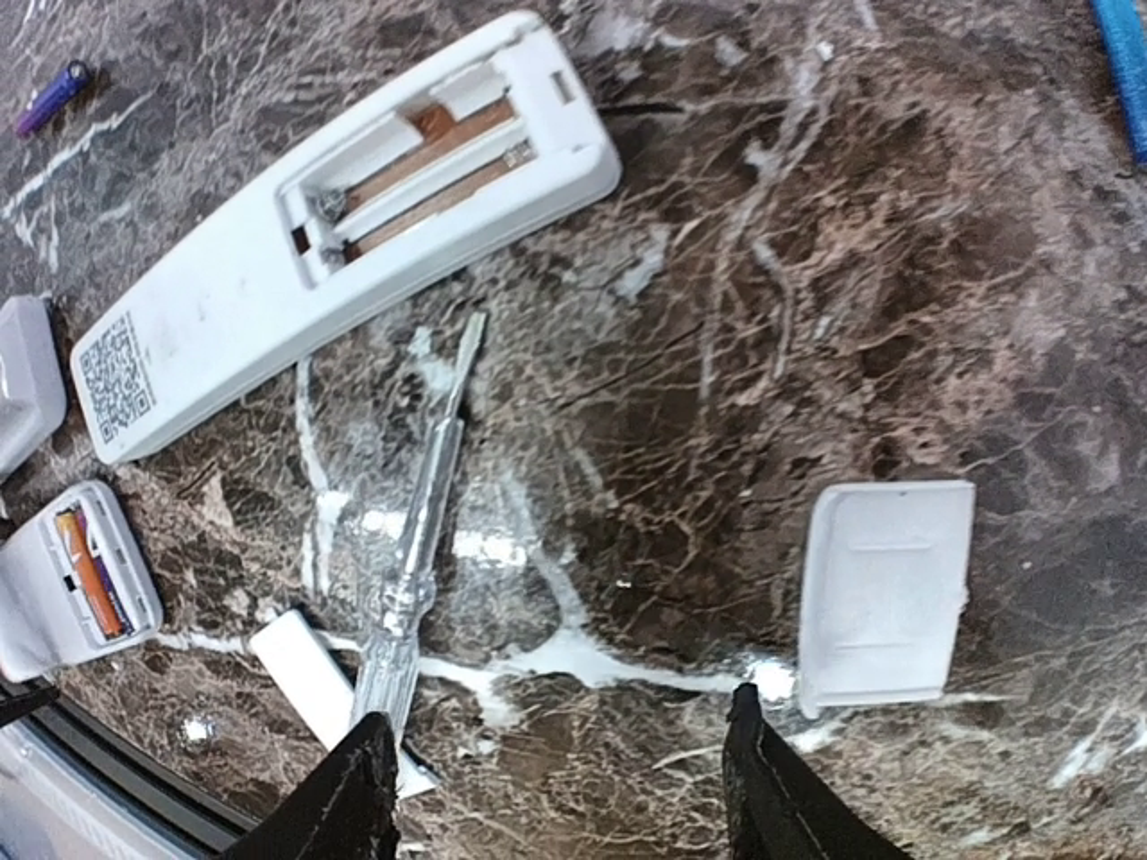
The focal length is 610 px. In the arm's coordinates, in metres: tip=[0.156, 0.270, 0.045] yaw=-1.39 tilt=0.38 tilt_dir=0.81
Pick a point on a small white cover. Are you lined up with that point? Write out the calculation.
Small white cover: pixel (886, 559)
Going straight down, the gripper lands at: (597, 648)
Error right in the image ≈ 0.058 m
Error up in the image ≈ 0.024 m
Image right, in the arm's axes = (cos(yaw), sin(yaw)) = (cos(-1.39), sin(-1.39)) = (0.180, -0.984)
Image up, in the arm's axes = (-sin(yaw), cos(yaw)) = (0.984, 0.180)
Move = error right × image right + error up × image up = 0.058 × (0.180, -0.984) + 0.024 × (0.984, 0.180) = (0.034, -0.053) m
Target = tip + move = (0.156, 0.270) + (0.034, -0.053) = (0.190, 0.217) m
Distance to move = √(0.034² + (-0.053)²) = 0.063 m
Lined up (within 0.02 m)? 0.063 ≥ 0.02, so no
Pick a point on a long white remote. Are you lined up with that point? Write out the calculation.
Long white remote: pixel (484, 144)
Going straight down, the gripper lands at: (597, 648)
Error right in the image ≈ -0.018 m
Error up in the image ≈ 0.103 m
Image right, in the arm's axes = (cos(yaw), sin(yaw)) = (cos(-1.39), sin(-1.39)) = (0.180, -0.984)
Image up, in the arm's axes = (-sin(yaw), cos(yaw)) = (0.984, 0.180)
Move = error right × image right + error up × image up = -0.018 × (0.180, -0.984) + 0.103 × (0.984, 0.180) = (0.098, 0.036) m
Target = tip + move = (0.156, 0.270) + (0.098, 0.036) = (0.254, 0.306) m
Distance to move = √(0.098² + 0.036²) = 0.104 m
Lined up (within 0.02 m)? 0.104 ≥ 0.02, so no
